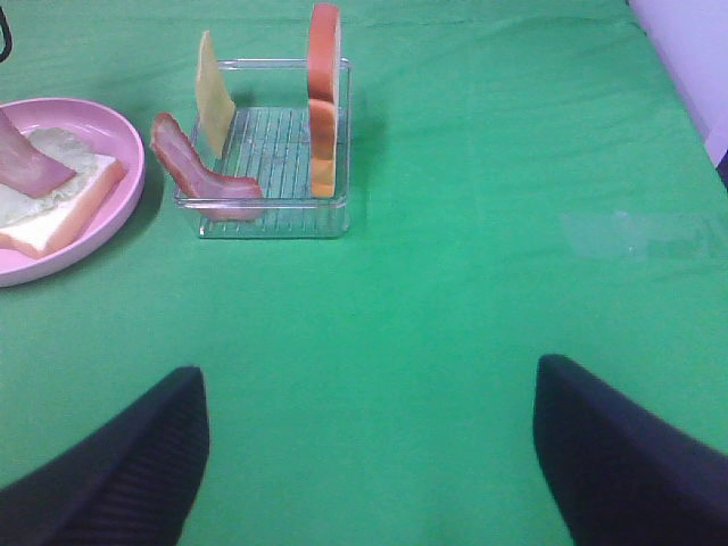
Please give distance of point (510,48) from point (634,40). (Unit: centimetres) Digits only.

14.3

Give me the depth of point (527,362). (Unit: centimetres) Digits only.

39.1

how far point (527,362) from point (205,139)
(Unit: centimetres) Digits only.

32.9

